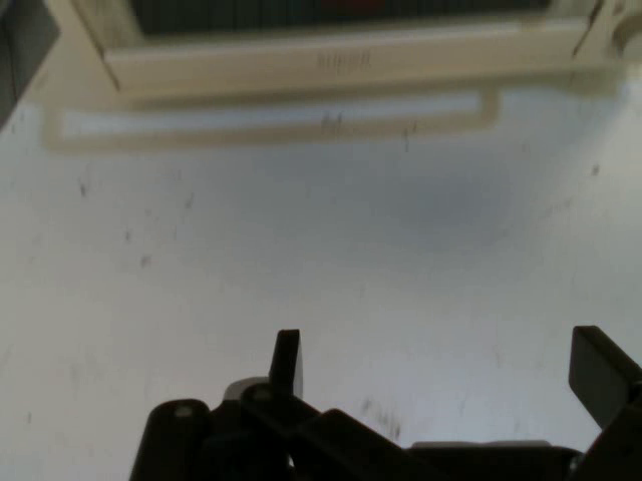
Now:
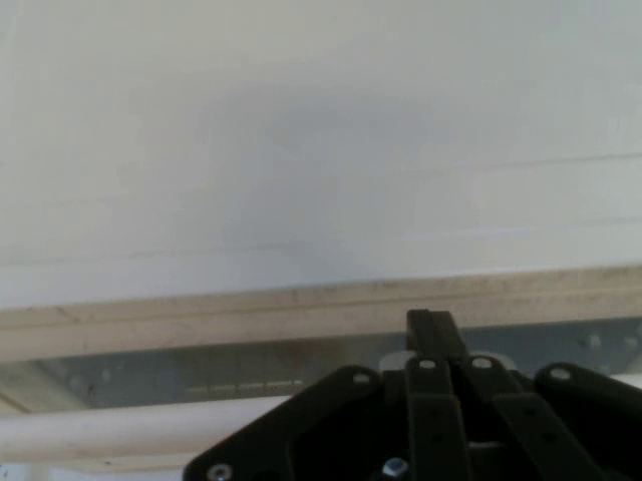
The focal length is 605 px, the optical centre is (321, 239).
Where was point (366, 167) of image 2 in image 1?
out of view
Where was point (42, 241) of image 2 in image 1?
out of view
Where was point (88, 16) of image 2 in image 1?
out of view
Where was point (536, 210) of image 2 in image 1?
out of view
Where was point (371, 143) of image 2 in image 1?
out of view
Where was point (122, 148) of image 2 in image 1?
out of view
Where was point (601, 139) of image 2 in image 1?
out of view
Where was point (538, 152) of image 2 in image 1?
out of view
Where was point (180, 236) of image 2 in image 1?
out of view
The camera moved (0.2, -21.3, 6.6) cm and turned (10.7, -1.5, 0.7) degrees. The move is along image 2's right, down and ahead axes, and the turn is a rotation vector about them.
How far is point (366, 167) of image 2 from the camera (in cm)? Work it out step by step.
Same point in image 1: out of view, so can't triangulate
Depth: about 31.1 cm
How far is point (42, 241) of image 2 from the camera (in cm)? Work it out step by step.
Same point in image 1: out of view, so can't triangulate
Depth: about 30.0 cm
